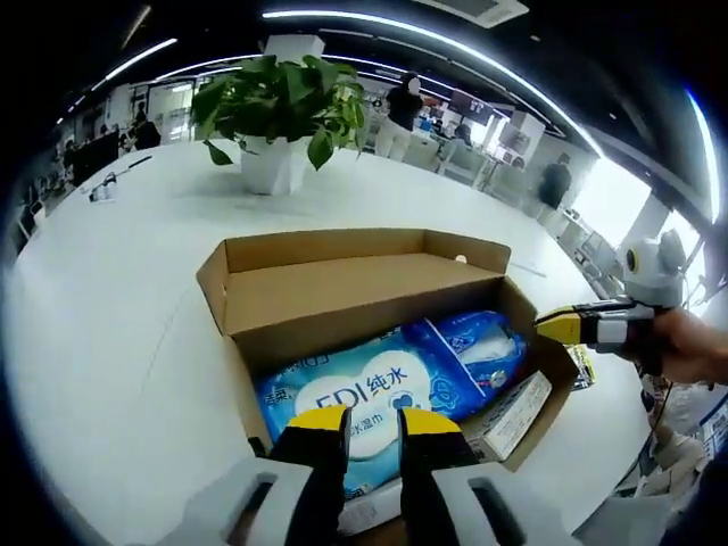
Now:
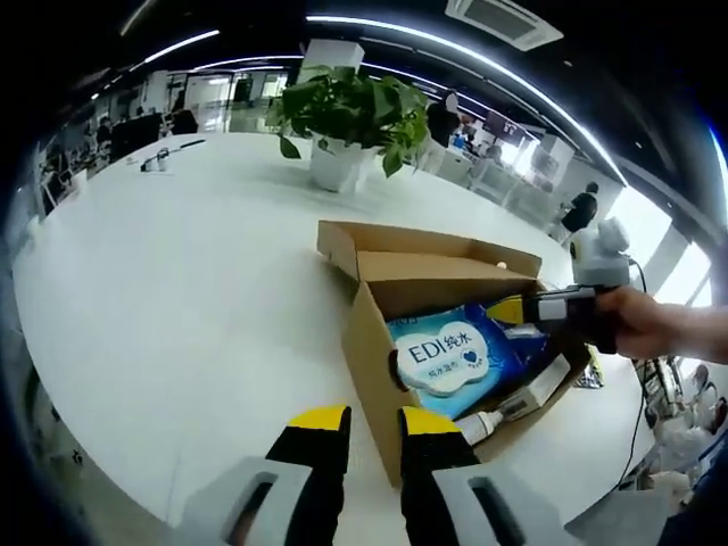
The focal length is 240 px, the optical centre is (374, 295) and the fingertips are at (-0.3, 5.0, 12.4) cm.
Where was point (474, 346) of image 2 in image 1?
[410, 385]
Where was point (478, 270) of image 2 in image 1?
[422, 276]
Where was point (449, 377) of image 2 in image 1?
[369, 436]
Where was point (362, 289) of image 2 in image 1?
[226, 344]
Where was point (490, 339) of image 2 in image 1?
[439, 369]
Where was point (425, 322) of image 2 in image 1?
[343, 359]
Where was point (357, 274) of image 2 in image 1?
[221, 324]
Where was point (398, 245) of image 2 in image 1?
[313, 252]
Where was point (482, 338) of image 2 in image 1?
[426, 370]
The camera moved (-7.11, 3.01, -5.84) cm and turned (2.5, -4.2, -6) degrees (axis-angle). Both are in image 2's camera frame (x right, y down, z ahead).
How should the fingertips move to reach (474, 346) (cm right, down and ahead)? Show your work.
Same point in image 1: (410, 385)
Lens distortion: small
Corrected for the turn = (410, 385) rotated by (-2.5, 4.2, 6) degrees = (418, 403)
Parallax in y = 403 - 346 = 57 px
Pixels from centre = 403 - 295 = 108 px
Depth = (focal length × move down - pixels from centre × move ahead) / parallax = (240 × 3.01 - 108 × (-5.84)) / 57 = (722.4 - (-630.72)) / 57 = 1353.12 / 57 = 23.7 cm
Right of the camera ≈ 10.7 cm
Down from the camera ≈ 5.4 cm
Offset = (right, down, depth) - fingertips = (10.7, 5.4, 23.7) - (-0.3, 5.0, 12.4) = (11.0, 0.4, 11.3) cm
Between the fingers? no
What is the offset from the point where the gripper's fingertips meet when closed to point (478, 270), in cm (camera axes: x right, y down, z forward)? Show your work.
Same point in image 1: (422, 276)
Lens distortion: too large to triangulate
Depth ≈ 30.5 cm
Right of the camera ≈ 14.1 cm
Down from the camera ≈ -3.5 cm
Offset = (right, down, depth) - fingertips = (14.1, -3.5, 30.5) - (-0.3, 5.0, 12.4) = (14.4, -8.5, 18.1) cm
Between the fingers? no
